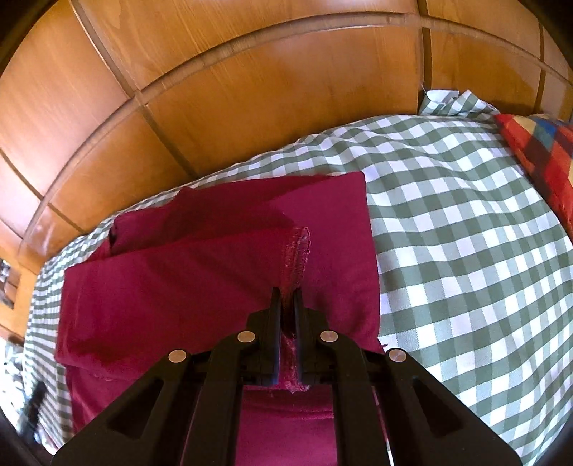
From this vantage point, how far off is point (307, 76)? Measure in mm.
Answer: Around 222 mm.
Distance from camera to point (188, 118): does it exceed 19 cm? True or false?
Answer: true
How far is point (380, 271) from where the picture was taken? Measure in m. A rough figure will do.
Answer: I'd estimate 0.14 m.
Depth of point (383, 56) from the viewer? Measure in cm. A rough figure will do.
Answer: It's 19 cm away.
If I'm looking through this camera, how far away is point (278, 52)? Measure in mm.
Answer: I'd estimate 193 mm.
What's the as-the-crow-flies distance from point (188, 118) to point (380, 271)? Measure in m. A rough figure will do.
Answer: Approximately 0.29 m.
